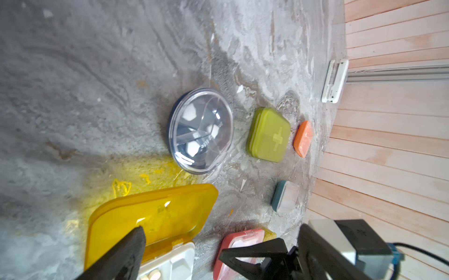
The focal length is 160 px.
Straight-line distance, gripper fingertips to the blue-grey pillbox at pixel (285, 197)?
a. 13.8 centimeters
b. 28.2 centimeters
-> b
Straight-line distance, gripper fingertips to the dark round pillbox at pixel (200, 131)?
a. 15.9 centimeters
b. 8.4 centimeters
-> b
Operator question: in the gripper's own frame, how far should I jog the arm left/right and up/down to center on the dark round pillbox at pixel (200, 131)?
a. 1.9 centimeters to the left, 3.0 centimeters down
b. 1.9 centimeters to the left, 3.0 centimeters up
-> b
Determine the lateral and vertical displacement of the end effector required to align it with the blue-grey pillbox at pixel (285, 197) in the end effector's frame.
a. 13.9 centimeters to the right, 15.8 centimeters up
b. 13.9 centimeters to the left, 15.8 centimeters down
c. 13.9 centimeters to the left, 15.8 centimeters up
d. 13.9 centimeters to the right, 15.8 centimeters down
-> d
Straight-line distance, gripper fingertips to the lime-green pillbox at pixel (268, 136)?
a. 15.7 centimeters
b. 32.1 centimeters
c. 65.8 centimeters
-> a
